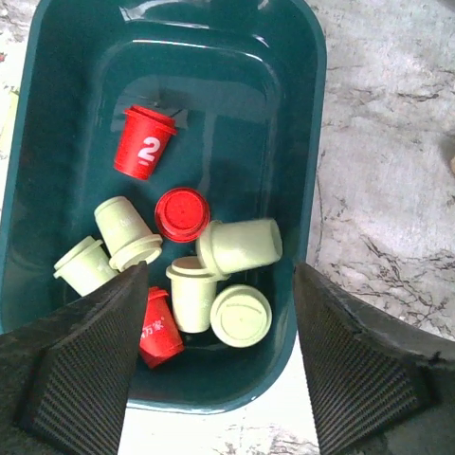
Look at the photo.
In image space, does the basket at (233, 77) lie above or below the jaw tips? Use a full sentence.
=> In the picture, the basket at (233, 77) is above the jaw tips.
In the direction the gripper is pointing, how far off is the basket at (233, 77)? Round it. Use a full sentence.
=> Looking down the gripper's axis, the fingertips are behind the basket at (233, 77) by 7 in.
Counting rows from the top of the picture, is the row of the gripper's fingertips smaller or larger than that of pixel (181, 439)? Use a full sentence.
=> The row number is smaller for the gripper's fingertips.
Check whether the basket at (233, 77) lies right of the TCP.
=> yes
